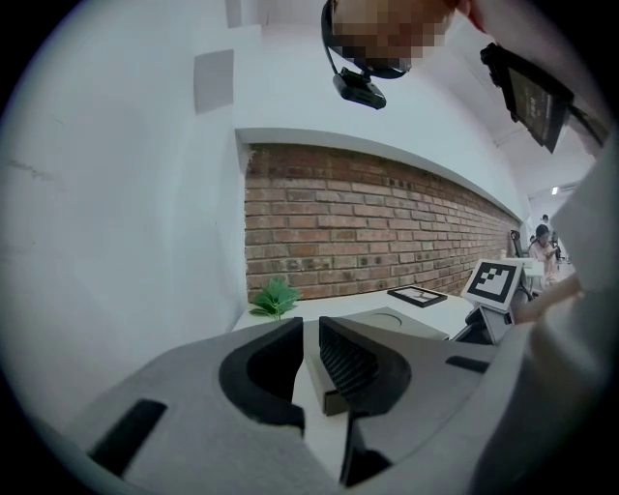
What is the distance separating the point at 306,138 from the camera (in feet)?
1.69

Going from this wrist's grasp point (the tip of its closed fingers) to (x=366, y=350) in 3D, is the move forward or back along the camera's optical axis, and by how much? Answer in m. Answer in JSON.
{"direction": "back", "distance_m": 0.054}

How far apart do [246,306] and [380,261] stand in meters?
0.62

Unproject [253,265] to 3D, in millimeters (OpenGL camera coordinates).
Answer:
(-220, -73, -552)

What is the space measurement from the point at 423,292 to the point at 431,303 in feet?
0.40

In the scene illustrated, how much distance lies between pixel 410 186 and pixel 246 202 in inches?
34.85

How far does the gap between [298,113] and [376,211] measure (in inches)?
21.74

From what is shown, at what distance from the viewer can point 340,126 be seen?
0.48m

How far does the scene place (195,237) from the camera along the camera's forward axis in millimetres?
286

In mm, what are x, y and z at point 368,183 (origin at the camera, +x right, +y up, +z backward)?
(298, 319, -665)

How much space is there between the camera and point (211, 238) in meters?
0.33

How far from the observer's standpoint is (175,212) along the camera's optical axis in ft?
0.80

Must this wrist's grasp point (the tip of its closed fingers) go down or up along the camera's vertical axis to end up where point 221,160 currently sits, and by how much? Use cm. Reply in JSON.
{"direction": "up", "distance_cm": 30.8}

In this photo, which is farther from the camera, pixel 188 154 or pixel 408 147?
pixel 408 147

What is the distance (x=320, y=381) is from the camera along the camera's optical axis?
5.74 inches

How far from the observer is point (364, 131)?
503 mm

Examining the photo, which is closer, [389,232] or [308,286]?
[308,286]

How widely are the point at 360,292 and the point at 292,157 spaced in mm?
692

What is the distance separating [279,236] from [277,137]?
15.98 inches

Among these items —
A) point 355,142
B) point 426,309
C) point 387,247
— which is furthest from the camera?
point 387,247

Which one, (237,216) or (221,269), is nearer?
(221,269)

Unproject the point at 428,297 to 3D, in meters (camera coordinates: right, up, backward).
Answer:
(0.458, -0.194, -0.450)

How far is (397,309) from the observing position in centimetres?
42.1

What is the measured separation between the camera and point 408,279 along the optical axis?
0.68 meters

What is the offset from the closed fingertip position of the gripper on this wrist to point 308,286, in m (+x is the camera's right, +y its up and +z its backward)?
(-0.014, -0.111, -0.477)

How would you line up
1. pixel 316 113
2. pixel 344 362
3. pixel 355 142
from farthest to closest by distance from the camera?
pixel 355 142
pixel 316 113
pixel 344 362

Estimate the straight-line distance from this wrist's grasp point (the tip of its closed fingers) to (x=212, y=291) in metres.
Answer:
0.33
